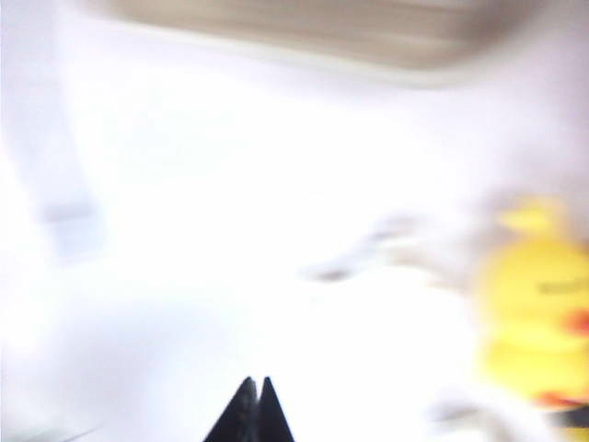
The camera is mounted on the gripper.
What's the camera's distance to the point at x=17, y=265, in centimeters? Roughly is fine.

Somewhere near 26cm.

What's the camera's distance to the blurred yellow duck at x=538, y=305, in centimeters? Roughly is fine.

Somewhere near 15cm.

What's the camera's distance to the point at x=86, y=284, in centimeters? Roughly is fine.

Somewhere near 24cm.

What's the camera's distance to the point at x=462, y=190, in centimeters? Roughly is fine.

Somewhere near 16cm.

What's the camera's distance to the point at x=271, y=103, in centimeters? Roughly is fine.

Somewhere near 18cm.

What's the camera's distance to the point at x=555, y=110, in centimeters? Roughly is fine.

Somewhere near 14cm.

